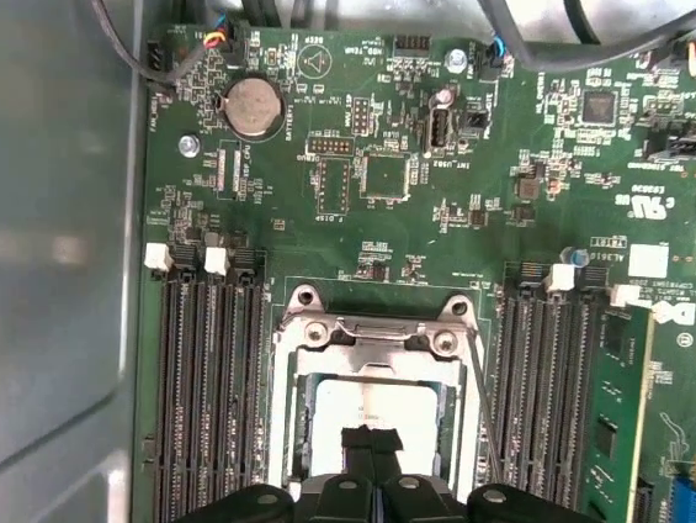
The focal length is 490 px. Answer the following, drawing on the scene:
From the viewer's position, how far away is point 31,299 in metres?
0.128

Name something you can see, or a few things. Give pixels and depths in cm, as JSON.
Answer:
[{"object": "cpu", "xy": [424, 408], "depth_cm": 17.6}, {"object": "motherboard socket", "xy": [375, 332], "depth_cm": 17.7}]

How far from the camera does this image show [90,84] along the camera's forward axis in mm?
148

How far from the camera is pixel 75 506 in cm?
16.2

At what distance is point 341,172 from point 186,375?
0.316 ft

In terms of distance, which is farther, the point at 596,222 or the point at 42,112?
the point at 596,222

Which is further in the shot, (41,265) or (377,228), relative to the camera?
(377,228)

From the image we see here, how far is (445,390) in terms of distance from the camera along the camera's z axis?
7.03 inches

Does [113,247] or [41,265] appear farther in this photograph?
[113,247]

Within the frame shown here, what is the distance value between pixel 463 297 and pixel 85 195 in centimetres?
13.2

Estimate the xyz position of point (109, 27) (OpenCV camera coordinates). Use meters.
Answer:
(-0.072, -0.071, 0.145)

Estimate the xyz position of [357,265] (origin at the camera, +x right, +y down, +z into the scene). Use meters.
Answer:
(0.004, 0.002, 0.182)

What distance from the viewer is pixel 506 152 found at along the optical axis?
7.02 inches

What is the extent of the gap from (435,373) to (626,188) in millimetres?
97

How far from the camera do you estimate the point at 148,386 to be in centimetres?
18.6

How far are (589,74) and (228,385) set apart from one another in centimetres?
17.6

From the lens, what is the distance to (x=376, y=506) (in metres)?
0.113

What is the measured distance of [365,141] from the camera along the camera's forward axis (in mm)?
180
